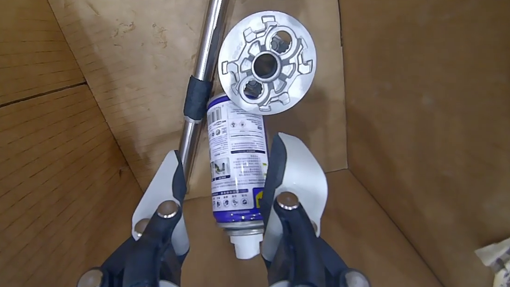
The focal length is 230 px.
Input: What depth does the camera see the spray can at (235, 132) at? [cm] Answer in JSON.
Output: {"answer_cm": 15.4}
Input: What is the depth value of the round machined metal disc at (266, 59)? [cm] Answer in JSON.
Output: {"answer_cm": 13.3}
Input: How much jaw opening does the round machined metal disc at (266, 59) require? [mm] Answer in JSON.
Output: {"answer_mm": 58}
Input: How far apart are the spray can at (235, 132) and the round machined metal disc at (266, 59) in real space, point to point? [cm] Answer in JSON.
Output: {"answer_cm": 5.2}
